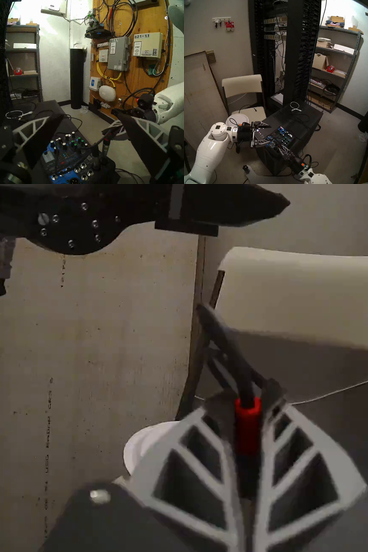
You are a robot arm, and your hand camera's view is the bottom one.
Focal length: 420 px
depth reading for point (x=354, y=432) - 1239 millimetres
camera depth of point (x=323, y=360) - 1192 millimetres
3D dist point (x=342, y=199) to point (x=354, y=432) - 705 millimetres
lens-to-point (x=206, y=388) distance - 1226 millimetres
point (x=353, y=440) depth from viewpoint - 403 millimetres
